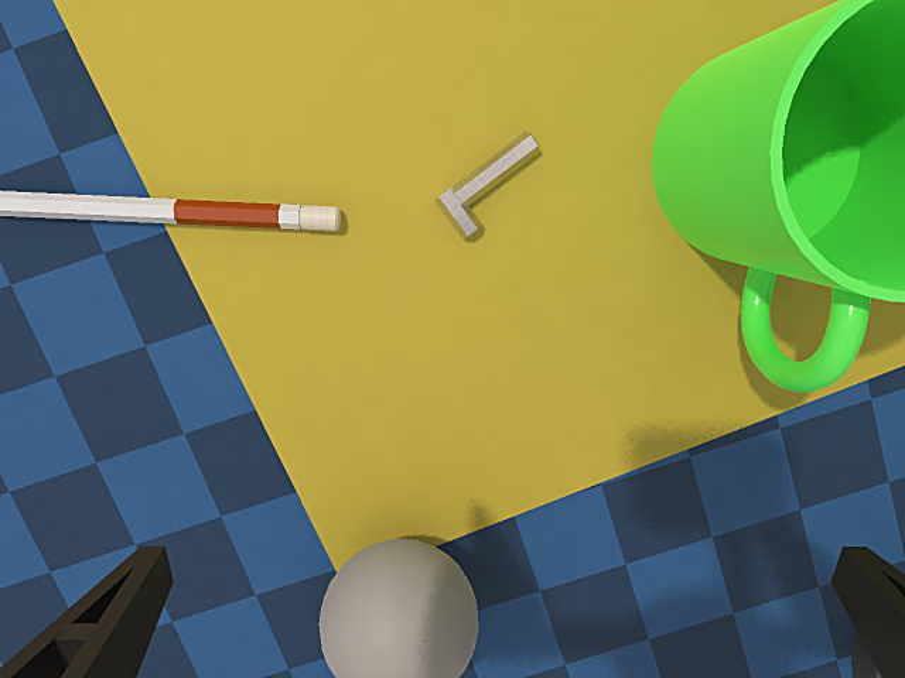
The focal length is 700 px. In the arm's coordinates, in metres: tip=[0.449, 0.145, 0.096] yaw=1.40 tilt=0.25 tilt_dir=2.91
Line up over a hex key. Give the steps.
Hex key: pixel (484, 182)
Where the gripper would land: (462, 336)
Gap right in the picture: about 0.007 m
Gap up in the picture: about 0.062 m
Picture right, in the arm's axes = (cos(yaw), sin(yaw)) = (cos(1.40), sin(1.40)) = (0.170, 0.985)
Picture up, in the arm's axes = (-sin(yaw), cos(yaw)) = (-0.985, 0.170)
Move = gap right * picture right + gap up * picture up = 0.007 * (0.170, 0.985) + 0.062 * (-0.985, 0.170) = (-0.060, 0.017) m
Target = tip + move = (0.449, 0.145) + (-0.060, 0.017) = (0.389, 0.162) m
Distance to move = sqrt((-0.060)^2 + 0.017^2) = 0.062 m
Lined up to begin with (within 0.02 m)? 0.062 >= 0.02, so no
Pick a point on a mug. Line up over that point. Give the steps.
Mug: pixel (823, 173)
Where the gripper would land: (462, 336)
Gap right in the picture: about 0.139 m
Gap up in the picture: about 0.067 m
Picture right, in the arm's axes = (cos(yaw), sin(yaw)) = (cos(1.40), sin(1.40)) = (0.170, 0.985)
Picture up, in the arm's axes = (-sin(yaw), cos(yaw)) = (-0.985, 0.170)
Move = gap right * picture right + gap up * picture up = 0.139 * (0.170, 0.985) + 0.067 * (-0.985, 0.170) = (-0.042, 0.148) m
Target = tip + move = (0.449, 0.145) + (-0.042, 0.148) = (0.407, 0.293) m
Distance to move = sqrt((-0.042)^2 + 0.148^2) = 0.154 m
Lined up to begin with (within 0.02 m)? 0.154 >= 0.02, so no
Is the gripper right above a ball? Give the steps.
Ball: pixel (399, 615)
Where the gripper would land: (462, 336)
Gap right in the picture: about -0.024 m
Gap up in the picture: about -0.089 m
Picture right, in the arm's axes = (cos(yaw), sin(yaw)) = (cos(1.40), sin(1.40)) = (0.170, 0.985)
Picture up, in the arm's axes = (-sin(yaw), cos(yaw)) = (-0.985, 0.170)
Move = gap right * picture right + gap up * picture up = -0.024 * (0.170, 0.985) + (-0.089) * (-0.985, 0.170) = (0.084, -0.039) m
Target = tip + move = (0.449, 0.145) + (0.084, -0.039) = (0.533, 0.106) m
Distance to move = sqrt(0.084^2 + (-0.039)^2) = 0.093 m
Lined up (within 0.02 m)? 0.093 >= 0.02, so no
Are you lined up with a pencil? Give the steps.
Pencil: pixel (168, 211)
Where the gripper would land: (462, 336)
Gap right in the picture: about -0.112 m
Gap up in the picture: about 0.050 m
Picture right, in the arm's axes = (cos(yaw), sin(yaw)) = (cos(1.40), sin(1.40)) = (0.170, 0.985)
Picture up, in the arm's axes = (-sin(yaw), cos(yaw)) = (-0.985, 0.170)
Move = gap right * picture right + gap up * picture up = -0.112 * (0.170, 0.985) + 0.050 * (-0.985, 0.170) = (-0.068, -0.102) m
Target = tip + move = (0.449, 0.145) + (-0.068, -0.102) = (0.381, 0.043) m
Distance to move = sqrt((-0.068)^2 + (-0.102)^2) = 0.123 m
Lined up (within 0.02 m)? 0.123 >= 0.02, so no
